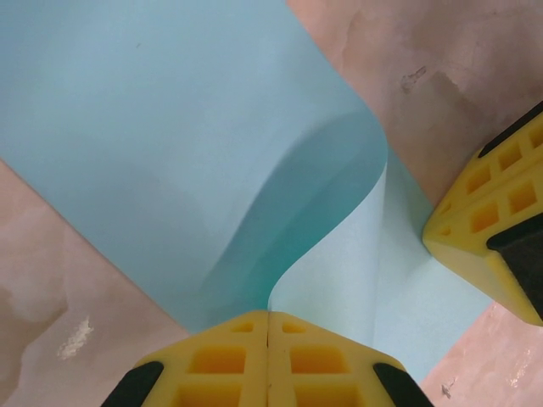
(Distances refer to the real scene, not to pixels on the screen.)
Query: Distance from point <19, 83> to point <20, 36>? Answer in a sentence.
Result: It's about 12 millimetres.
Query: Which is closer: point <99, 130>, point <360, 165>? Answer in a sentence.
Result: The nearer one is point <99, 130>.
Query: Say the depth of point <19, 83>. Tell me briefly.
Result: 90 millimetres or so.
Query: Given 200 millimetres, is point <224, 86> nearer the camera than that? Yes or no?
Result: Yes.
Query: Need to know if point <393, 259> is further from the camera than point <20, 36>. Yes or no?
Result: Yes.
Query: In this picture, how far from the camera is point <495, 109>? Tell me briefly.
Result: Around 134 millimetres.
